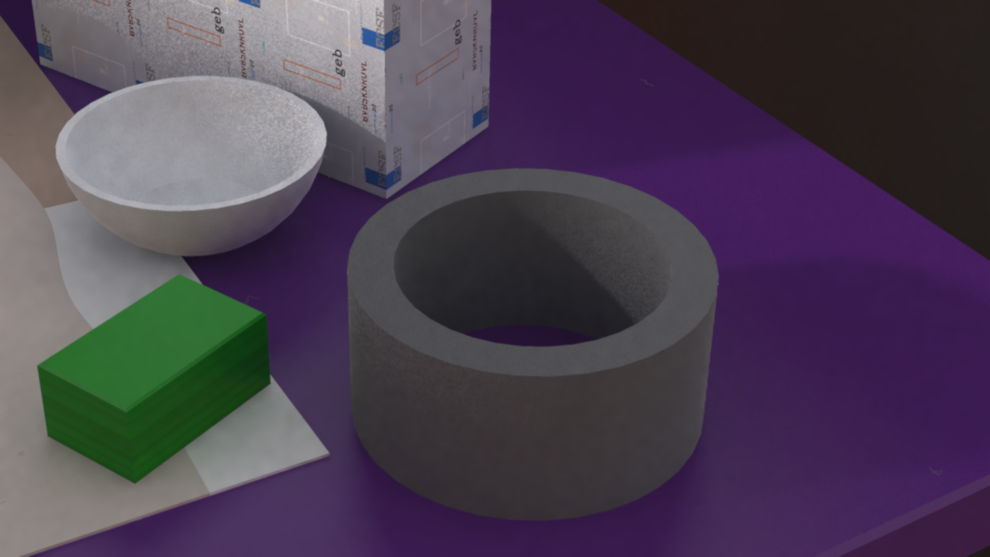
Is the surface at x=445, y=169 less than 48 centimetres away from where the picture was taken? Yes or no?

No

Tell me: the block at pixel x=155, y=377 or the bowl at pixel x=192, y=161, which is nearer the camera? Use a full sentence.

When the block at pixel x=155, y=377 and the bowl at pixel x=192, y=161 are compared by distance to the camera, the closer is the block.

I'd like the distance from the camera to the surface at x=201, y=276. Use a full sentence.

From where the picture was taken, the surface at x=201, y=276 is about 57.5 centimetres away.

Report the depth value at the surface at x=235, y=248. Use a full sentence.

Relative to the camera, the surface at x=235, y=248 sits at a depth of 57.8 centimetres.

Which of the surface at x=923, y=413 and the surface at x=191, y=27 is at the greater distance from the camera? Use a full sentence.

Of the surface at x=923, y=413 and the surface at x=191, y=27, the more distant from the viewpoint is the surface at x=191, y=27.

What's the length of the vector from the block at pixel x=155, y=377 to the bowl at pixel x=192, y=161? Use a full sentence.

The segment joining the block at pixel x=155, y=377 and the bowl at pixel x=192, y=161 has a length of 14.4 centimetres.

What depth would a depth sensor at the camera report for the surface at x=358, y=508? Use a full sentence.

The surface at x=358, y=508 sits 48.6 centimetres from the camera.

